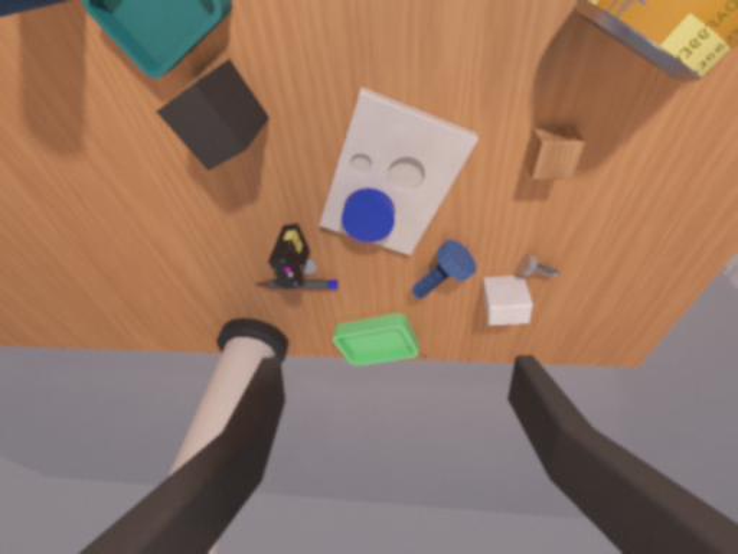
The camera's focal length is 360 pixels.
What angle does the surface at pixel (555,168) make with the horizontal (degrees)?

0

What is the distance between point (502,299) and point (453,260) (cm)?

7

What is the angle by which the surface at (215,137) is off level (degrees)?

0

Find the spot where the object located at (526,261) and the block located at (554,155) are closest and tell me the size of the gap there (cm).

9

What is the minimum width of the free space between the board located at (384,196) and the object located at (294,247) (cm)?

2

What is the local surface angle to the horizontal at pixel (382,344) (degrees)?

2

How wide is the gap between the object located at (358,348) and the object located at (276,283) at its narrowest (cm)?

6

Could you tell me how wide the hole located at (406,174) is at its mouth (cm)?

3

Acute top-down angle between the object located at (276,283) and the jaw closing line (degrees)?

4

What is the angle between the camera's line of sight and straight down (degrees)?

45

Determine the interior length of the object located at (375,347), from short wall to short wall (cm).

8

